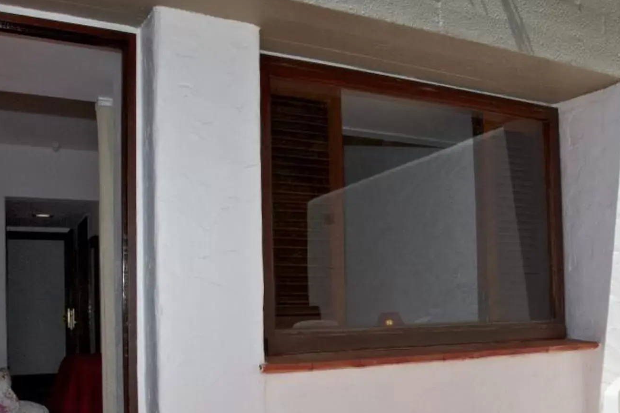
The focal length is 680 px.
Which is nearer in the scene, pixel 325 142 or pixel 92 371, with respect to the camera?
pixel 325 142

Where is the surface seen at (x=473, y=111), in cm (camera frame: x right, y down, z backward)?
(87, -49, -376)

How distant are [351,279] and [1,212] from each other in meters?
4.46

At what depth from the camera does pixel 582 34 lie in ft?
11.1

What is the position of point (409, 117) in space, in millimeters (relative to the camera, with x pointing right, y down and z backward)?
(546, -467, -3831)

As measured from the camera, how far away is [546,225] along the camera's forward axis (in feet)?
12.8

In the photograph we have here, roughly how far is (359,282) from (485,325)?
694 millimetres

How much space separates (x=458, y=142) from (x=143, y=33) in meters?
2.00

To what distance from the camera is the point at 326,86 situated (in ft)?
10.7

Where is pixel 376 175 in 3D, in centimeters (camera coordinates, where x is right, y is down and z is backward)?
(39, -16, -404)

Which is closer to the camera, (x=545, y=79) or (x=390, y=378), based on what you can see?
(x=390, y=378)

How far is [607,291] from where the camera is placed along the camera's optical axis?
3538mm

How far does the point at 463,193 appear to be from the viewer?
4.30 meters

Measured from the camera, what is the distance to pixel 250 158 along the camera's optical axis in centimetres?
275

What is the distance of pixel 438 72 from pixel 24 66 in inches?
76.4

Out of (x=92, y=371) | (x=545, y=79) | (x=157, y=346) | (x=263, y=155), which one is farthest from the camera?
(x=92, y=371)

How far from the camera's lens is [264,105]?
3.01 m

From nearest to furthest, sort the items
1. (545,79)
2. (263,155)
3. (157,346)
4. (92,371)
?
(157,346)
(263,155)
(545,79)
(92,371)

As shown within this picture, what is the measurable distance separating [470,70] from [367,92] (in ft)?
1.65

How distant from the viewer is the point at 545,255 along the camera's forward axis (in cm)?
386

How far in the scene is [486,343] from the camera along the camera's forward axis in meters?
3.42

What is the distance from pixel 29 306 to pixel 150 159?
8.74 metres

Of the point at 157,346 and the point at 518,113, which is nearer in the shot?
the point at 157,346
